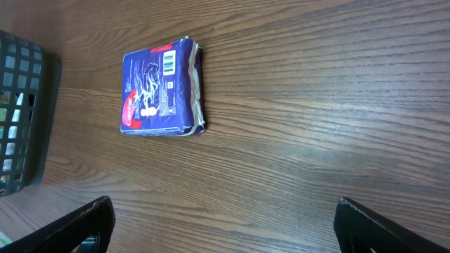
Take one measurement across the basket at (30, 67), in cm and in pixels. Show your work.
True span ≈ 32.7 cm
Endpoints: (30, 43), (30, 183)
Apparent span = 183 - 43 = 140 px
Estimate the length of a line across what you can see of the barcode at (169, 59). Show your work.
True span ≈ 3.2 cm
Endpoints: (169, 51), (169, 74)
Apparent span = 74 - 51 = 23 px
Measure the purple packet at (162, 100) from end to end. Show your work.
True span ≈ 12.2 cm
Endpoints: (162, 46), (162, 135)
Apparent span = 135 - 46 = 89 px
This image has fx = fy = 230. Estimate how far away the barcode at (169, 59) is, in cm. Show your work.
Depth = focal length * true span / apparent span = 230 * 3.2 / 23 = 32.0 cm
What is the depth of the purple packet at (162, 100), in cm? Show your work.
Depth = focal length * true span / apparent span = 230 * 12.2 / 89 = 31.5 cm
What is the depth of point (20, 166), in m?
0.508
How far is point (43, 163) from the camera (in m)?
0.557
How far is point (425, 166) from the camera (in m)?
0.217
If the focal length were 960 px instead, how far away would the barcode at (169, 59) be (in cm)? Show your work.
Depth = focal length * true span / apparent span = 960 * 3.2 / 23 = 133.6 cm
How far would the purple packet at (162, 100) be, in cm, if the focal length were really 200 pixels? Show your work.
Depth = focal length * true span / apparent span = 200 * 12.2 / 89 = 27.4 cm
